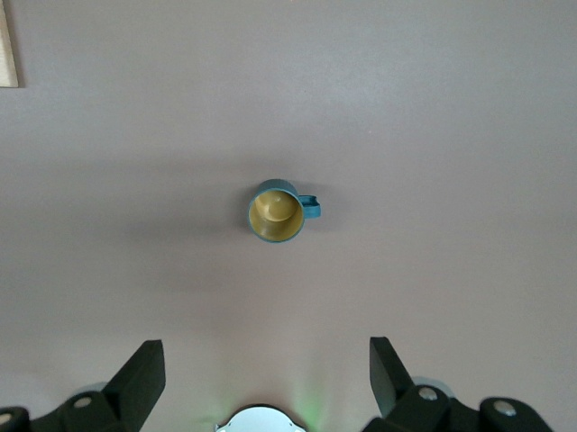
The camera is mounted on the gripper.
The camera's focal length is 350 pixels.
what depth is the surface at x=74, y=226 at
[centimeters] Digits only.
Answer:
59.6
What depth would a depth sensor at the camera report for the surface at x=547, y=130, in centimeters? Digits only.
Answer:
55.4
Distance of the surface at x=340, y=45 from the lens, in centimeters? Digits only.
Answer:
51.8
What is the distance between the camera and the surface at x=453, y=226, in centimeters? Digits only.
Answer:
59.9
